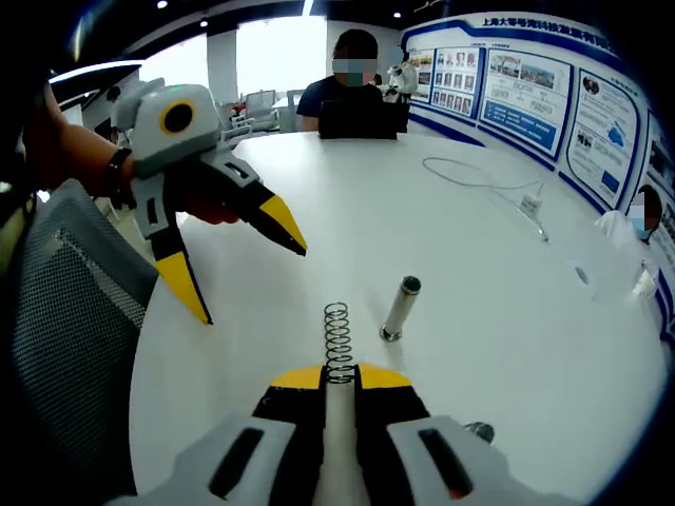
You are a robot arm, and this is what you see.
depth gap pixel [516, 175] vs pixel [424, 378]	37.6 centimetres.
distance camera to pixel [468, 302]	17.6 centimetres.
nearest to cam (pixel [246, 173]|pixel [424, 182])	Pixel [246, 173].
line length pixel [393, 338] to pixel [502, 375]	9.9 centimetres.
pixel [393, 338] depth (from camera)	15.0 centimetres.
